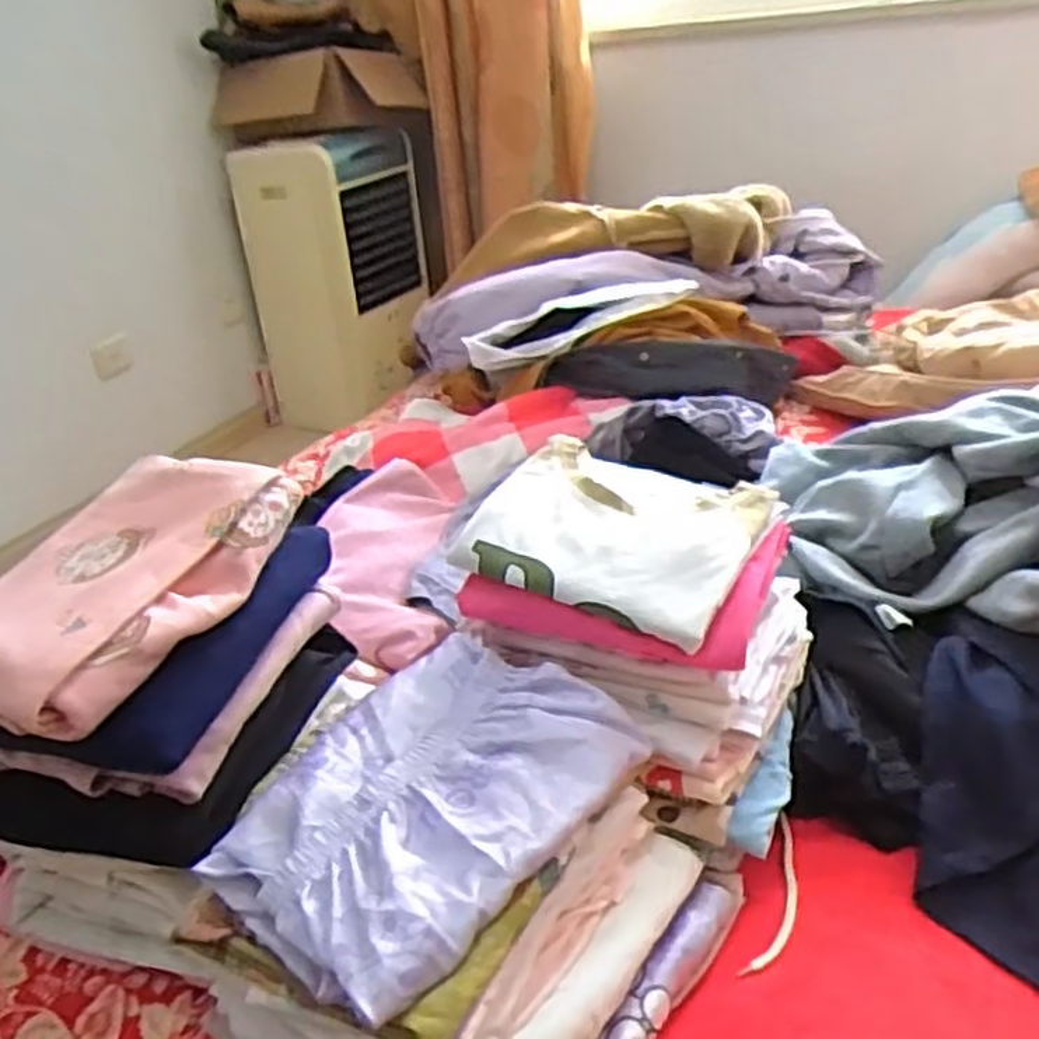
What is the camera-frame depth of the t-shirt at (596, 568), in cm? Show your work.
Edges: (463, 525), (764, 602)
True size parallel to the image plane ≈ 24.3 cm
Size in the image = √((764 - 463)² + (602 - 525)²) = 311 px
Focal length ≈ 950 px
Distance from the camera = focal length · true size / size in the image = 950 · 24.3 / 311 = 74.2 cm
